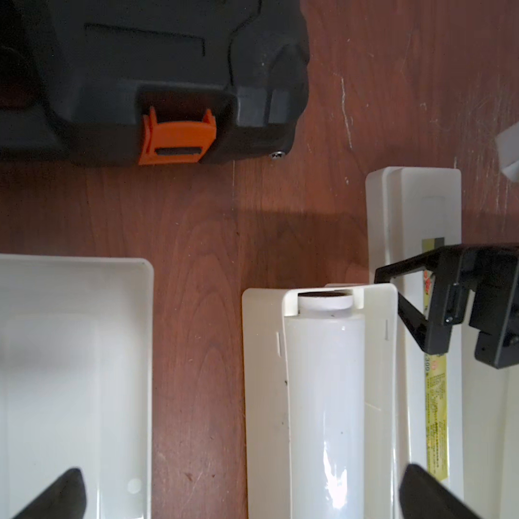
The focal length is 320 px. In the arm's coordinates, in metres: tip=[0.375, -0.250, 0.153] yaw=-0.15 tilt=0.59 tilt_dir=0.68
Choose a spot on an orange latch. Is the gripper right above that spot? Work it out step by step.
Orange latch: at (180, 136)
Where the gripper would land: (164, 361)
Error right in the picture ≈ -0.003 m
Error up in the picture ≈ 0.118 m
Picture right, in the arm's axes = (cos(yaw), sin(yaw)) = (cos(-0.15), sin(-0.15)) = (0.989, -0.149)
Picture up, in the arm's axes = (-sin(yaw), cos(yaw)) = (0.149, 0.989)
Move = error right * picture right + error up * picture up = -0.003 * (0.989, -0.149) + 0.118 * (0.149, 0.989) = (0.015, 0.117) m
Target = tip + move = (0.375, -0.250) + (0.015, 0.117) = (0.390, -0.133) m
Length of the move = sqrt(0.015^2 + 0.117^2) = 0.118 m
Lined up (within 0.02 m)? 0.118 >= 0.02, so no
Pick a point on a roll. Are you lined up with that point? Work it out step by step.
Roll: at (325, 420)
Where the gripper would land: (164, 361)
Error right in the picture ≈ 0.083 m
Error up in the picture ≈ -0.027 m
Picture right, in the arm's axes = (cos(yaw), sin(yaw)) = (cos(-0.15), sin(-0.15)) = (0.989, -0.149)
Picture up, in the arm's axes = (-sin(yaw), cos(yaw)) = (0.149, 0.989)
Move = error right * picture right + error up * picture up = 0.083 * (0.989, -0.149) + (-0.027) * (0.149, 0.989) = (0.078, -0.039) m
Target = tip + move = (0.375, -0.250) + (0.078, -0.039) = (0.453, -0.289) m
Length of the move = sqrt(0.078^2 + (-0.039)^2) = 0.087 m
Lined up (within 0.02 m)? 0.087 >= 0.02, so no
